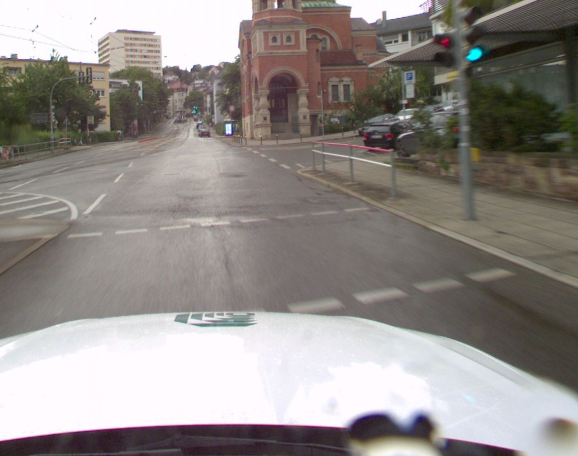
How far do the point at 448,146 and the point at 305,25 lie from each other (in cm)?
3432

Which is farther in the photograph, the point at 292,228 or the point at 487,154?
the point at 487,154

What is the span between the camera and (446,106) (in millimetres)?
12956

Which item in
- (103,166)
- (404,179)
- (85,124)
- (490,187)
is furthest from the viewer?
(85,124)

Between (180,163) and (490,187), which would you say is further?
(180,163)

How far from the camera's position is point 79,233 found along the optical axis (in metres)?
6.91

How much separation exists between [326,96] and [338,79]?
207 cm

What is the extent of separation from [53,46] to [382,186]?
52.4m

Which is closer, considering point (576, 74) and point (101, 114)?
point (576, 74)

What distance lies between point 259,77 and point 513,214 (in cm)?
3855

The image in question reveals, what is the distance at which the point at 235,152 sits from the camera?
2647 cm

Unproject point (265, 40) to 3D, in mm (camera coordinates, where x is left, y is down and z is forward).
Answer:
(2104, -16693, 42904)

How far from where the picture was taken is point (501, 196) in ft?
31.8

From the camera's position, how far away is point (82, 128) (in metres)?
61.5

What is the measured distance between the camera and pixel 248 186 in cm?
1260

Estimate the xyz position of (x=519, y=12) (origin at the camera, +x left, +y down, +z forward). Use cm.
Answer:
(-473, -444, 1044)

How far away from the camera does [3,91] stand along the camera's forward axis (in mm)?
51676

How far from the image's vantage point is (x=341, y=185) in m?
12.0

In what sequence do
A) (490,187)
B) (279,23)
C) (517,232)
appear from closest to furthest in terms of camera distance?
(517,232) → (490,187) → (279,23)

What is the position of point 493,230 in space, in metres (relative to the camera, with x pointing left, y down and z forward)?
(-2.62, -0.03, 7.20)

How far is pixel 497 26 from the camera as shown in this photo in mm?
11596

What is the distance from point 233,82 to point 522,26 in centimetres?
6043

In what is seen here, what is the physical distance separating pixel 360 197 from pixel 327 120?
36.3 meters
